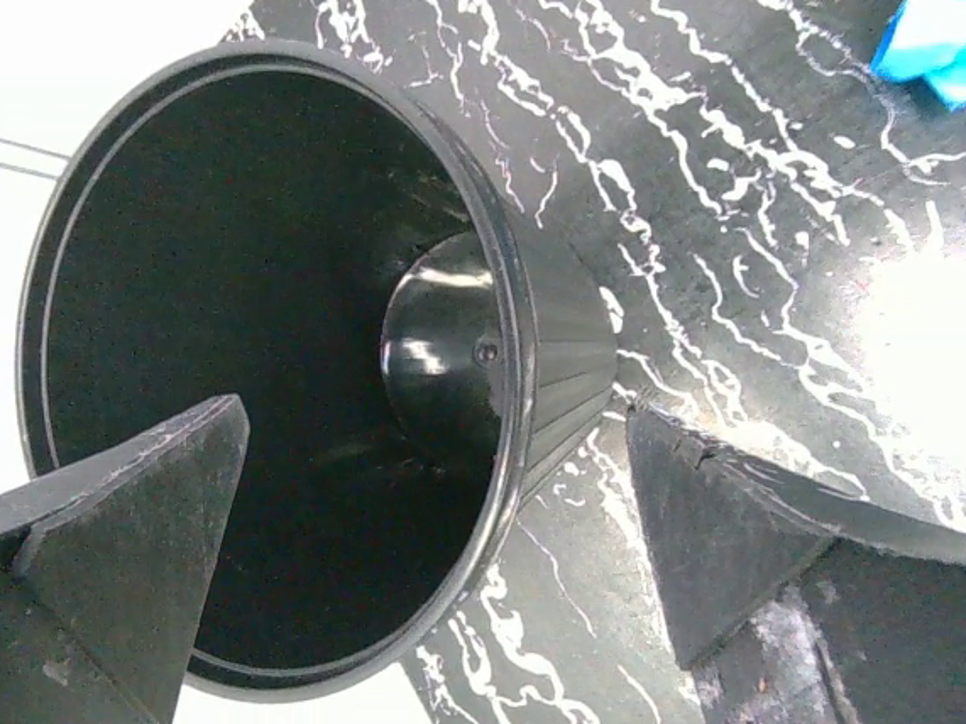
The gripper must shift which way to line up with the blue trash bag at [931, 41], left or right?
right
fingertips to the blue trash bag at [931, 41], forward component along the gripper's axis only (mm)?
257
